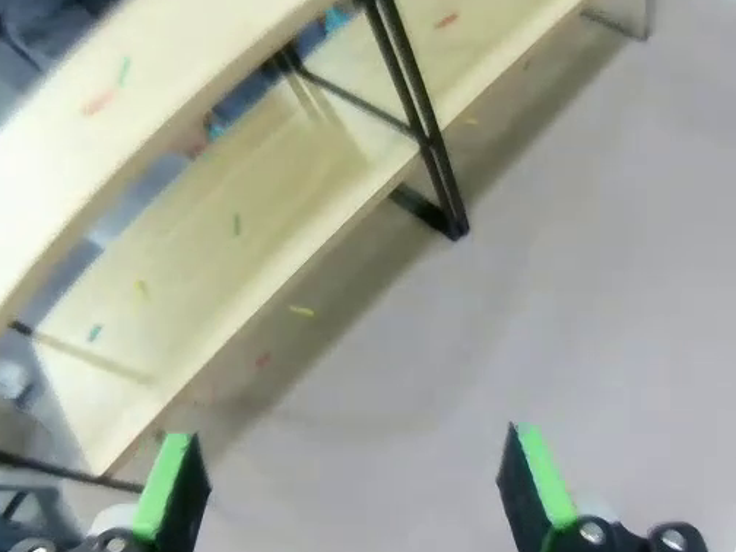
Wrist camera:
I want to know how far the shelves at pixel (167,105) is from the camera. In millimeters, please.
Approx. 272 millimeters.
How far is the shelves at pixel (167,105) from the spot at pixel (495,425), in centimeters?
Approx. 38.6 centimeters.
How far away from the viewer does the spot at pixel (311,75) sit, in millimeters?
Approx. 519 millimeters.
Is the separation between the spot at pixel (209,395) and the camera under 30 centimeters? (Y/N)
N.
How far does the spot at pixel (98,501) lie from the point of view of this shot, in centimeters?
Approx. 55.6 centimeters.
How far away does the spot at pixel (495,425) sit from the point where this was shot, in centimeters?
Approx. 47.3 centimeters.
